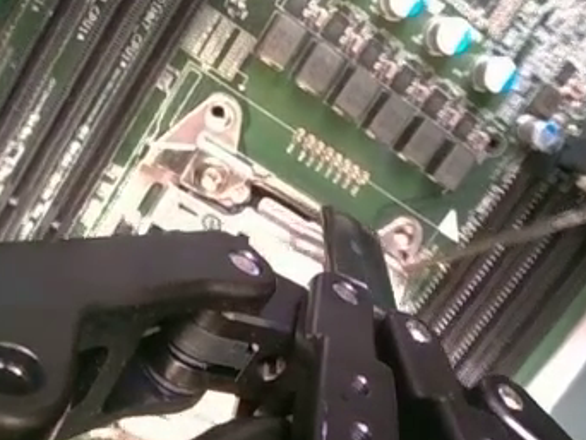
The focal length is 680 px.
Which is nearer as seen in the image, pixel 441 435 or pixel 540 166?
pixel 441 435

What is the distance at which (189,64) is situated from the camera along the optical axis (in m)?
0.155

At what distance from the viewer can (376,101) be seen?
0.161 metres

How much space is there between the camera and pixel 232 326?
0.104 m

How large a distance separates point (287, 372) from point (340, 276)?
0.087 feet

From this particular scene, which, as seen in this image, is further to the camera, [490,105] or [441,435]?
[490,105]

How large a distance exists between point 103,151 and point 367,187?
64mm

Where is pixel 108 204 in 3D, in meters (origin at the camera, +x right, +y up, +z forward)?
(-0.043, 0.003, 0.160)

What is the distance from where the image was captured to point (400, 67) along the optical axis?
0.535 feet

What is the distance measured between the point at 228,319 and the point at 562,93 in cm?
11.4

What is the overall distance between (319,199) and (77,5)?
0.069 meters

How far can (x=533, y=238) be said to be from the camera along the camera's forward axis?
7.08 inches

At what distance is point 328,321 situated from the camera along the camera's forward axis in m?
0.105

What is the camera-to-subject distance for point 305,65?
0.154 m

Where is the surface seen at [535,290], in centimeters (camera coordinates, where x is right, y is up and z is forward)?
(6.8, -2.0, 18.6)

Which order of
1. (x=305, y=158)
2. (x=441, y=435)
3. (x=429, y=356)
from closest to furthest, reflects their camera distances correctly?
(x=441, y=435) → (x=429, y=356) → (x=305, y=158)

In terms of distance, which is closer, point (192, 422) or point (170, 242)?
point (170, 242)

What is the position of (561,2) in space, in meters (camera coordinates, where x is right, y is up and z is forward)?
(0.065, 0.052, 0.165)

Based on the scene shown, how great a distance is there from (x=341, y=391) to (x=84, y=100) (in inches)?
3.77

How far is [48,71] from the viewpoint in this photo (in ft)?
0.488

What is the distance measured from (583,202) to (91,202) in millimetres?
121

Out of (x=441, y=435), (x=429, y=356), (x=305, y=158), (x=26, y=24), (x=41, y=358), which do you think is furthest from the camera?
(x=305, y=158)

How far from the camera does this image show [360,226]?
15.5cm
